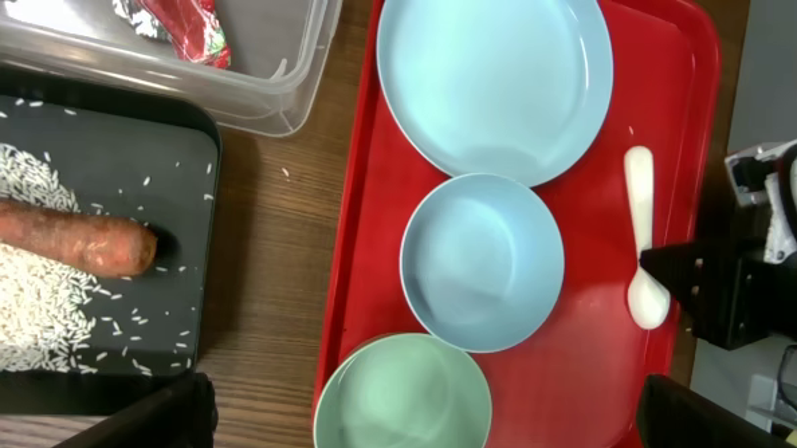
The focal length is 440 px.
To line the gripper up with the carrot, it needs to move 183 millimeters to the left.
Seen from the wrist camera, the black tray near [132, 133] sits off the gripper axis vertically, at 15 millimeters up.
Only counting the approach direction, the carrot is forward of the fingertip plane by 143 millimeters.
The approach depth from the fingertips to the black tray is about 203 millimeters.
